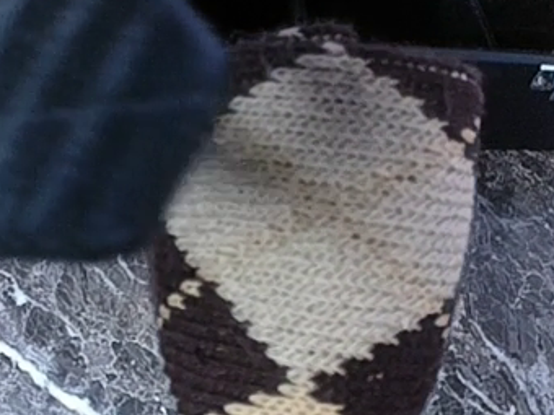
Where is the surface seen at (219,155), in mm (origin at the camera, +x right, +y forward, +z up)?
(-7, 63, 6)

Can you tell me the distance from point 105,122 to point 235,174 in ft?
0.096

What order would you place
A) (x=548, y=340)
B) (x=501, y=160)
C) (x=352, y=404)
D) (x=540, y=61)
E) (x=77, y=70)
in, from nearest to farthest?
1. (x=77, y=70)
2. (x=352, y=404)
3. (x=540, y=61)
4. (x=548, y=340)
5. (x=501, y=160)

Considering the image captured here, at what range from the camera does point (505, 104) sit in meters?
0.241

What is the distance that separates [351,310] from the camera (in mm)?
58

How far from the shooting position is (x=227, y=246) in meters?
0.062

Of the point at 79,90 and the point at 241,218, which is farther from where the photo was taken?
the point at 241,218

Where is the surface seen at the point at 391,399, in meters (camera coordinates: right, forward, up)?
(0.013, 0.059, -0.021)

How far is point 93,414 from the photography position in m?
0.223

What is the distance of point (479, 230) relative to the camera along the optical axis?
0.863 feet

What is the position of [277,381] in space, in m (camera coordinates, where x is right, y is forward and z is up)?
(0.000, 0.059, -0.019)

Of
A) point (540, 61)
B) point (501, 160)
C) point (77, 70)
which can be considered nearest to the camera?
point (77, 70)

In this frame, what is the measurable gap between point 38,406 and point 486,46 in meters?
0.265

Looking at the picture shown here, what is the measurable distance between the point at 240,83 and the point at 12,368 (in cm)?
22.2

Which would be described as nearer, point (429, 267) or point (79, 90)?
point (79, 90)

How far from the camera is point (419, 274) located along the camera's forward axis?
0.192 feet

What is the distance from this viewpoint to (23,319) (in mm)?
239

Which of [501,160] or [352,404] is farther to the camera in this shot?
[501,160]

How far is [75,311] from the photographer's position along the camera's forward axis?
0.242 m

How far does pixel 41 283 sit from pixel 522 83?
0.237 meters

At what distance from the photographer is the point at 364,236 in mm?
58

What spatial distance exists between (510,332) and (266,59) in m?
0.224

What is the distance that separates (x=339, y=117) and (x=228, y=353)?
0.029 meters
